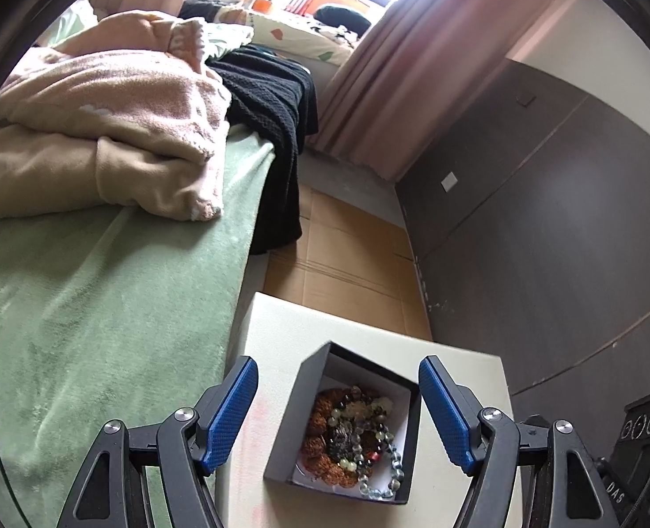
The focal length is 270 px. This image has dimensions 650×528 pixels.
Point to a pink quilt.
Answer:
[112, 126]

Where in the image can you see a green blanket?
(91,316)

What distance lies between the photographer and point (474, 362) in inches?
14.49

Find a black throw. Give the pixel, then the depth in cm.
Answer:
(273, 112), 49.0 cm

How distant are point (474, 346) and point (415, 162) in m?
1.177

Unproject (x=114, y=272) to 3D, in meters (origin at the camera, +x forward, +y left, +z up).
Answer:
(0.205, 0.204, -0.003)

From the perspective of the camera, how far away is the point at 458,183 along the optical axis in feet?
3.804

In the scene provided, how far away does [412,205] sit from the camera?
146.7cm

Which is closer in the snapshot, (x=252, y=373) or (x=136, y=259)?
(x=252, y=373)

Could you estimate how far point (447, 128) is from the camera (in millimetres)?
1311

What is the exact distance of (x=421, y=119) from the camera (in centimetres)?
127.9

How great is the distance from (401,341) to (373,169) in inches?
56.62

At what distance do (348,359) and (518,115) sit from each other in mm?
1309

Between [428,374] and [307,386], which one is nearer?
[428,374]

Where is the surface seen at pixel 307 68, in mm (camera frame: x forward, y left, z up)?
(1161, 104, 1031)

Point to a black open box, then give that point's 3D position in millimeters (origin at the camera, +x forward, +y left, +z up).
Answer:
(290, 439), at (164, 26, -124)

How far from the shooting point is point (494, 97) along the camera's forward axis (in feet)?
3.331

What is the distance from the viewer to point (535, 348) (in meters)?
0.598

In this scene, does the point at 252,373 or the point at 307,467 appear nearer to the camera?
the point at 252,373

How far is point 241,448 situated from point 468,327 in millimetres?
921

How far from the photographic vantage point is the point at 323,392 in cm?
21.2

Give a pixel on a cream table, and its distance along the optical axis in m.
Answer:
(264, 334), 0.248 m
